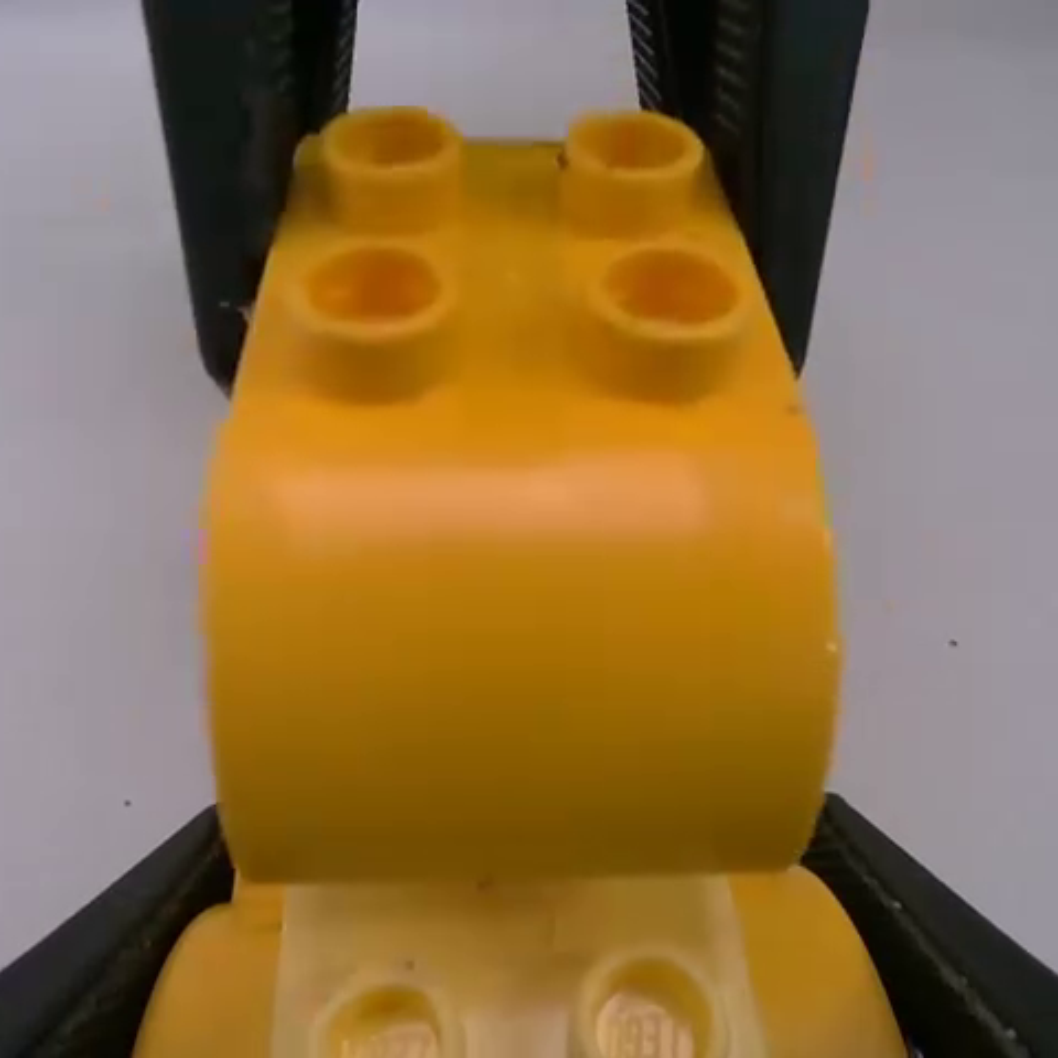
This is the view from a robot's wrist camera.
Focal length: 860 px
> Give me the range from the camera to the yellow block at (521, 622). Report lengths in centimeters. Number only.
5
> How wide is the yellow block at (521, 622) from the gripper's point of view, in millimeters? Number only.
33
